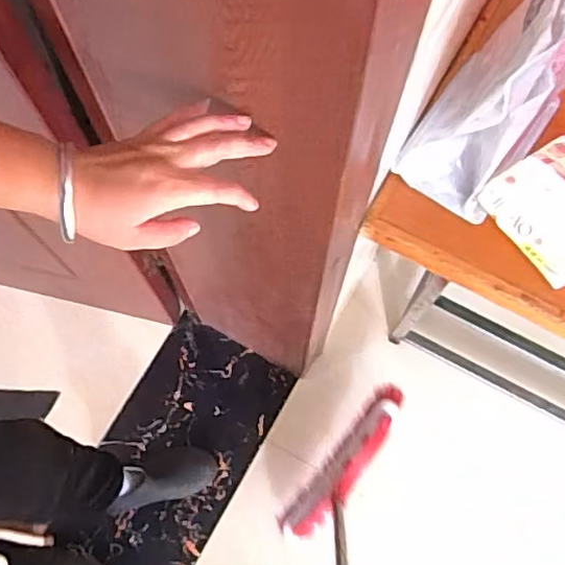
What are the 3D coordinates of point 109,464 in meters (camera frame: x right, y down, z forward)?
(-0.296, 0.309, 1.029)

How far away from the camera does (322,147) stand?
0.424 metres

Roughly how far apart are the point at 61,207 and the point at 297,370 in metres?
0.883

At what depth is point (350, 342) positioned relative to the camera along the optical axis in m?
1.254

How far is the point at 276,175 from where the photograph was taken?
507mm

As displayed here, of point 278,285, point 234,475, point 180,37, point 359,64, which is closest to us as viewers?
point 359,64

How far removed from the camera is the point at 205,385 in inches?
48.91

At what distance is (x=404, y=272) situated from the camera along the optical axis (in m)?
1.268

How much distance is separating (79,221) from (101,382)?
35.13 inches

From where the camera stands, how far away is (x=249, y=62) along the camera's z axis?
1.270 ft

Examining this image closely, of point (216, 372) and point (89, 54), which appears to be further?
point (216, 372)

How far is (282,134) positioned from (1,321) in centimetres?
98.5

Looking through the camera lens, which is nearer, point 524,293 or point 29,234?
point 524,293

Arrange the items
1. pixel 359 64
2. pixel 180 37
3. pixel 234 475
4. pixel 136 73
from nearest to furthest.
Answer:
pixel 359 64, pixel 180 37, pixel 136 73, pixel 234 475

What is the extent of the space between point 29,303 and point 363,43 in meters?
1.118

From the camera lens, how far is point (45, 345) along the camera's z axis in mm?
1233

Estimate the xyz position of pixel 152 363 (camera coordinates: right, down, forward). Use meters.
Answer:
(-0.268, 0.168, 1.254)

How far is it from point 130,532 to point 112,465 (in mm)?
201

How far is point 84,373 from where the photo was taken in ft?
4.035

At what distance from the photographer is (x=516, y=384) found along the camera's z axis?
116.8 centimetres

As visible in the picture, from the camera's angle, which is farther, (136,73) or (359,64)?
(136,73)

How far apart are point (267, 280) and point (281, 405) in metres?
0.517

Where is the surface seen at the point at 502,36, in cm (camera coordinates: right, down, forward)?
(22.5, -25.3, 64.8)
